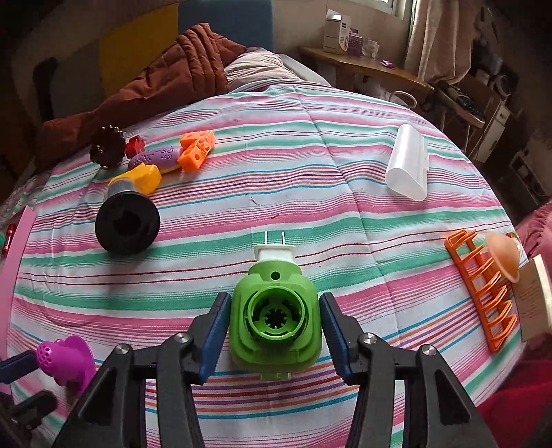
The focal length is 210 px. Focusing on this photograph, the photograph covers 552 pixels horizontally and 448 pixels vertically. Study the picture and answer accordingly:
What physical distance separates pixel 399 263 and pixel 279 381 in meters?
0.130

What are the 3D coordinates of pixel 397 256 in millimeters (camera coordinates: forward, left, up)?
(159, -104, -13)

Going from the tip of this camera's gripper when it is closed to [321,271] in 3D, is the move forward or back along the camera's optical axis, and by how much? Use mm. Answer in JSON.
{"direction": "forward", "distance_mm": 23}

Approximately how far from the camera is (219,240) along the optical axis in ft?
0.553

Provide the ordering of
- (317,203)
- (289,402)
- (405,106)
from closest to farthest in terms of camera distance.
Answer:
1. (289,402)
2. (317,203)
3. (405,106)

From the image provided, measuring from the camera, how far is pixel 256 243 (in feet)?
0.543

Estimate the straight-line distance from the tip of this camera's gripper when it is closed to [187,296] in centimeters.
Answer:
6.6

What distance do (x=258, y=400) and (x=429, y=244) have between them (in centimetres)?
19.6

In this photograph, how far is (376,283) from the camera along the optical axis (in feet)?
0.479

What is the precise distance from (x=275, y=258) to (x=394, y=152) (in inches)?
8.22

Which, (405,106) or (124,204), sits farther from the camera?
(405,106)

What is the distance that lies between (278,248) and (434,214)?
185mm

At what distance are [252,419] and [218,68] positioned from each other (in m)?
0.547

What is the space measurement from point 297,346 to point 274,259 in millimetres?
54

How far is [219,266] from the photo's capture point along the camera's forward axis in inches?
6.10

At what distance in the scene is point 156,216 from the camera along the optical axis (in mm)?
154

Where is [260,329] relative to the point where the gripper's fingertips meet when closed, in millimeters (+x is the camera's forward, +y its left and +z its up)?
(-32, 8, -7)

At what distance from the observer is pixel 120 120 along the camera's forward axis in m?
0.274

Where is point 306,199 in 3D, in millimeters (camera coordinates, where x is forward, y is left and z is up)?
(191, -30, 38)

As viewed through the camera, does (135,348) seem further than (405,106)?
No

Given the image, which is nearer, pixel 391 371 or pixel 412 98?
pixel 391 371

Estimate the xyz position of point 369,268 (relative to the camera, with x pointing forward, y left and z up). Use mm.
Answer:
(153, -74, -22)

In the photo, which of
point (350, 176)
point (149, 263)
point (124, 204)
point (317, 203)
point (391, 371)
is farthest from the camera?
point (350, 176)

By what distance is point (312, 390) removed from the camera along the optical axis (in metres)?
0.106

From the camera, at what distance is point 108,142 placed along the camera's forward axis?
19.8 centimetres

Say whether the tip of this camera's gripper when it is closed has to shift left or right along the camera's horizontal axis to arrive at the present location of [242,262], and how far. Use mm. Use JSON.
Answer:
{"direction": "left", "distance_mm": 25}

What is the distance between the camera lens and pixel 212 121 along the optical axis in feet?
0.891
